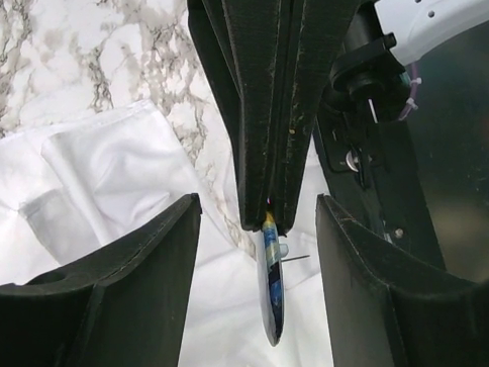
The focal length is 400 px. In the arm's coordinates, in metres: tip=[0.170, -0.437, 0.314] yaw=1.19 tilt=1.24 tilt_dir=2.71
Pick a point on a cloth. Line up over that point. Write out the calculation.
Cloth: pixel (44, 195)
Going straight down, the gripper lands at: (256, 204)
Error right in the image ≈ -0.164 m
Error up in the image ≈ 0.053 m
Image right, in the arm's axes = (cos(yaw), sin(yaw)) = (cos(1.19), sin(1.19)) = (0.372, 0.928)
Image up, in the arm's axes = (-sin(yaw), cos(yaw)) = (-0.928, 0.372)
Move = error right * image right + error up * image up = -0.164 * (0.372, 0.928) + 0.053 * (-0.928, 0.372) = (-0.110, -0.132) m
Target = tip + move = (0.170, -0.437) + (-0.110, -0.132) = (0.060, -0.569) m
Length of the move = sqrt((-0.110)^2 + (-0.132)^2) = 0.172 m
Lined up before moving (within 0.02 m)? 0.172 >= 0.02, so no
